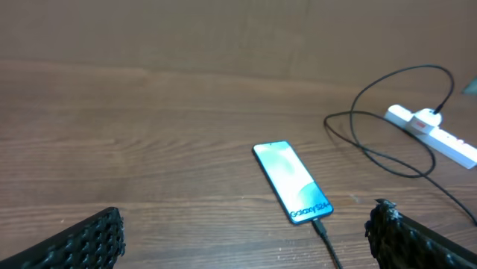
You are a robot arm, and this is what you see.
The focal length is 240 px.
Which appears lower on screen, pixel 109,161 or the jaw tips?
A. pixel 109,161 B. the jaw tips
B
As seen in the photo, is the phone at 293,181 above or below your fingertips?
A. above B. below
A
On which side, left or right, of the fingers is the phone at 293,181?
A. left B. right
B
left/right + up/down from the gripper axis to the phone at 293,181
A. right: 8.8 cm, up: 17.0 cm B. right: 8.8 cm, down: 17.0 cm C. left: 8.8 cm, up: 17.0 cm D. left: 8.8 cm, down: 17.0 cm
B
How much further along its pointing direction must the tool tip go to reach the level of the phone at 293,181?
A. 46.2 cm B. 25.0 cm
B
